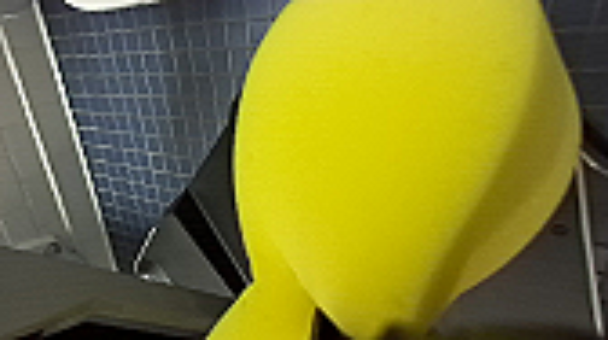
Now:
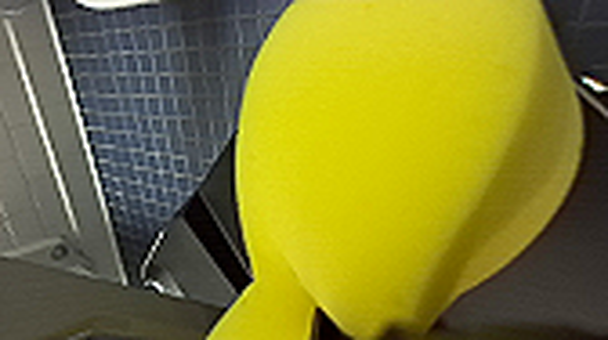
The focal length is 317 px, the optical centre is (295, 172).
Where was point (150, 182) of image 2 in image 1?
[142, 181]
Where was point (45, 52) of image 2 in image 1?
[35, 52]
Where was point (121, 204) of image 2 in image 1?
[115, 204]
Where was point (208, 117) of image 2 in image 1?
[198, 117]
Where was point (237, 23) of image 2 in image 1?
[225, 26]
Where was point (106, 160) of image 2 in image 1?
[101, 161]
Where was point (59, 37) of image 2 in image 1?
[48, 36]
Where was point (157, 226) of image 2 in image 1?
[151, 223]
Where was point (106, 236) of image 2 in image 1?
[99, 235]
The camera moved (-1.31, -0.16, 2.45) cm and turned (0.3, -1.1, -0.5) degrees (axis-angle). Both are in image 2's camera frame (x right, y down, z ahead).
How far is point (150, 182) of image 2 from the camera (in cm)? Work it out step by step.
Same point in image 1: (142, 181)
Lens distortion: small
With the camera's turn undone = (142, 181) rotated by (-0.3, 1.1, 0.5) degrees = (149, 181)
Parallax in x = 149 - 150 = -1 px, too small to triangulate
Depth ≈ 91.9 cm
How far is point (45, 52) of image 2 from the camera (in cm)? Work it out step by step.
Same point in image 1: (35, 52)
Lens distortion: small
With the camera's turn undone = (35, 52) rotated by (-0.3, 1.1, 0.5) degrees = (47, 54)
Parallax in x = 47 - 45 = 2 px, too small to triangulate
Depth ≈ 88.9 cm
